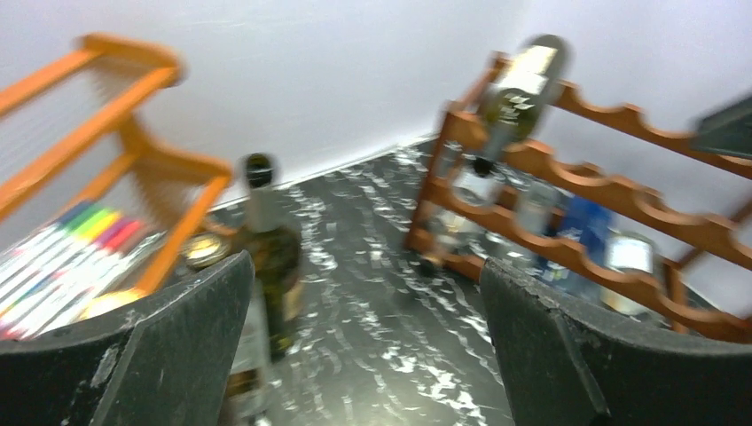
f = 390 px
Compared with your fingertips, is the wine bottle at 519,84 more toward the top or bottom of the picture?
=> Top.
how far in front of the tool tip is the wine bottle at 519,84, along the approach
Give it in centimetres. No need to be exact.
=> 34 centimetres.
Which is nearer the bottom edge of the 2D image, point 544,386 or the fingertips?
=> Point 544,386.
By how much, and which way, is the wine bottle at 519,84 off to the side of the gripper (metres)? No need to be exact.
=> 0.18 metres right.
